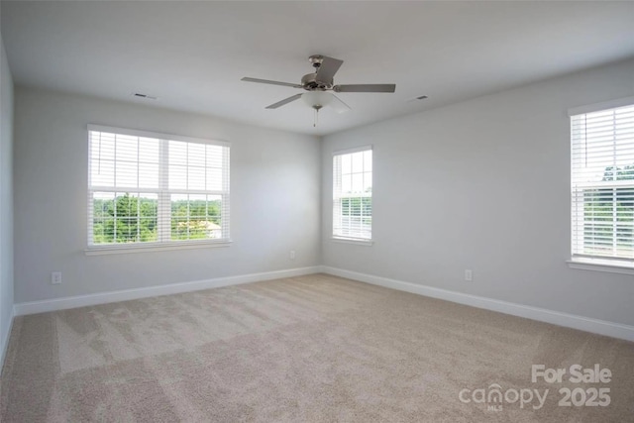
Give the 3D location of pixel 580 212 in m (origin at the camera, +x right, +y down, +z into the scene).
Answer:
(2.70, 0.01, 3.51)

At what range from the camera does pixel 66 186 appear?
4156mm

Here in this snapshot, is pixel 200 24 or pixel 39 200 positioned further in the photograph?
pixel 39 200

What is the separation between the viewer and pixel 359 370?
101 inches

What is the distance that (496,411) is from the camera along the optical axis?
2078mm

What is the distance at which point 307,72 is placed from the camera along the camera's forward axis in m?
3.51

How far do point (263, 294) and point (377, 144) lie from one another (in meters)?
2.94

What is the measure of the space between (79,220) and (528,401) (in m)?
4.89

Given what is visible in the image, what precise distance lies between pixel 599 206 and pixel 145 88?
5.03m

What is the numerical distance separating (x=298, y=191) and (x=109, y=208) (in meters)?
3.04

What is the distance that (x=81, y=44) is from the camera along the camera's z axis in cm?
289

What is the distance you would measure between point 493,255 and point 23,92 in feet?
19.1

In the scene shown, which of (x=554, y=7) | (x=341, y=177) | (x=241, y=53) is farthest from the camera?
(x=341, y=177)

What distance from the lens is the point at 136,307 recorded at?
420 centimetres

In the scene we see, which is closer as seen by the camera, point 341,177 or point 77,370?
point 77,370

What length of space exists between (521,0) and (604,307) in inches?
115

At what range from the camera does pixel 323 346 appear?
120 inches

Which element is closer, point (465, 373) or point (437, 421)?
point (437, 421)

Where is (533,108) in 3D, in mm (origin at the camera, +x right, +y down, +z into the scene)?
(2394, -1140, 3779)

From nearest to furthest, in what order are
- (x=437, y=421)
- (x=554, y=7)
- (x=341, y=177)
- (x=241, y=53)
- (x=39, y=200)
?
(x=437, y=421) < (x=554, y=7) < (x=241, y=53) < (x=39, y=200) < (x=341, y=177)

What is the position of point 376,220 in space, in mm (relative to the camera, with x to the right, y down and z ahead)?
(974, 145, 5551)

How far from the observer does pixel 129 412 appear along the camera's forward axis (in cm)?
206

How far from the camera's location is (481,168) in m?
4.25
